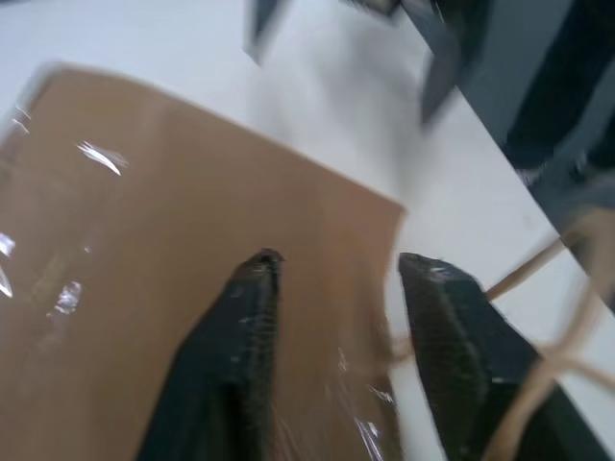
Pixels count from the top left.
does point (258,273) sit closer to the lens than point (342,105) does Yep.
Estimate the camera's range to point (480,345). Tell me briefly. Somewhere near 2.4 inches.
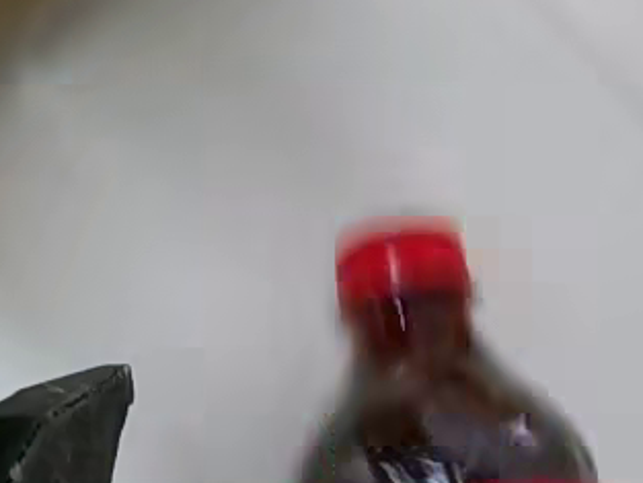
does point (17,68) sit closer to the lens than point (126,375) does Nope.
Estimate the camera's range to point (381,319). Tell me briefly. Somewhere near 6.4 inches.
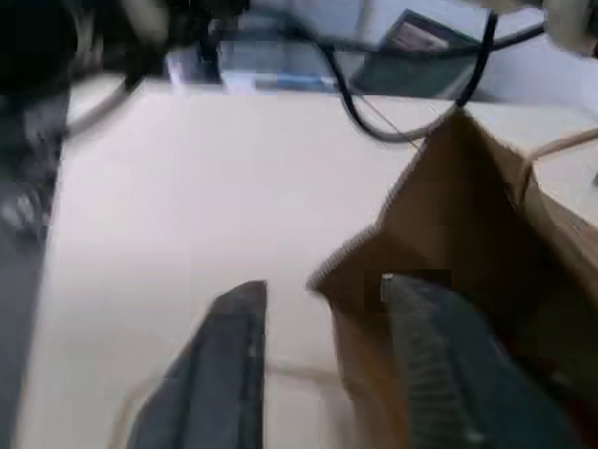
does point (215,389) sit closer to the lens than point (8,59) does Yep.
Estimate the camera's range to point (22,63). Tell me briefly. Somewhere near 7.6 inches.
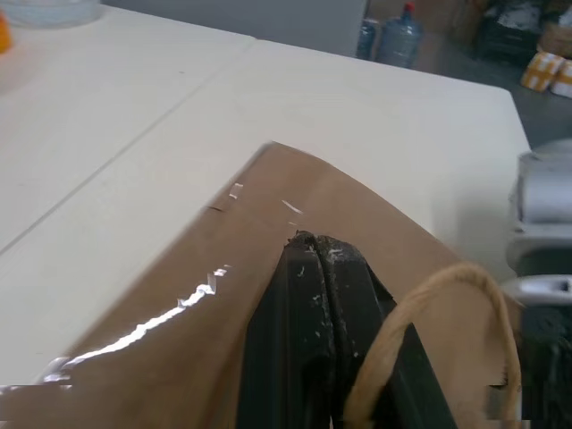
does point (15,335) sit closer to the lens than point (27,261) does Yep.
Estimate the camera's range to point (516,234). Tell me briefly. Somewhere near 6.9 inches.
